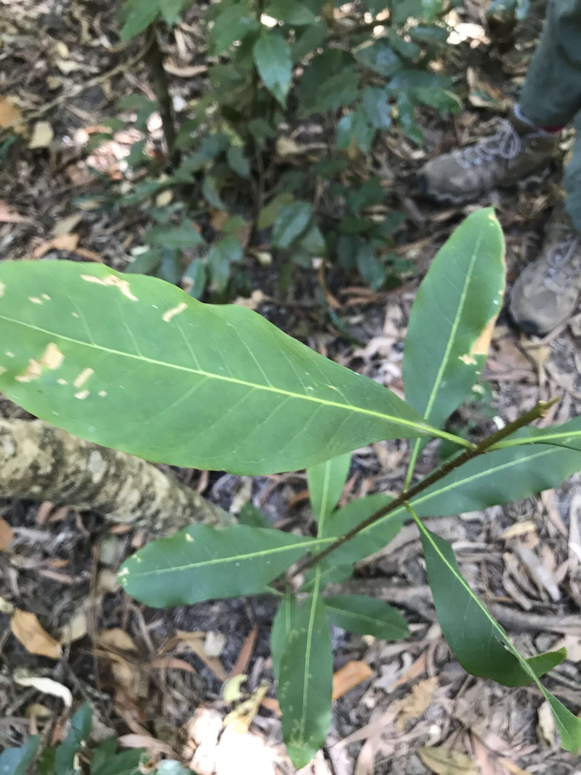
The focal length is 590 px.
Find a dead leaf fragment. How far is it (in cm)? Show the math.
Pixel: (44, 686)
Edges: (13, 673), (72, 697)
Size in the image = sqrt((72 - 13)^2 + (697 - 673)^2) = 64 px
True size ≈ 7.5 cm
Distance = focal length * true size / size in the image = 590 * 7.5 / 64 = 69.1 cm
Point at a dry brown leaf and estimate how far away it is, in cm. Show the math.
Pixel: (122, 664)
Edges: (108, 630), (140, 697)
Size in the image = sqrt((140 - 108)^2 + (697 - 630)^2) = 74 px
True size ≈ 9.0 cm
Distance = focal length * true size / size in the image = 590 * 9.0 / 74 = 71.8 cm
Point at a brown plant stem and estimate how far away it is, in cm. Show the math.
Pixel: (430, 482)
Edges: (291, 575), (558, 398)
Size in the image = sqrt((558 - 291)^2 + (575 - 398)^2) = 320 px
True size ≈ 22.5 cm
Distance = focal length * true size / size in the image = 590 * 22.5 / 320 = 41.5 cm
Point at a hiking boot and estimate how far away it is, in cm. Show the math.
Pixel: (488, 162)
Edges: (423, 191), (556, 134)
Size in the image = sqrt((556 - 423)^2 + (191 - 134)^2) = 145 px
True size ≈ 24.6 cm
Distance = focal length * true size / size in the image = 590 * 24.6 / 145 = 100.1 cm
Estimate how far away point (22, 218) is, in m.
1.000
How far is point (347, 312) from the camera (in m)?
0.946
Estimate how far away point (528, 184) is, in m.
1.045
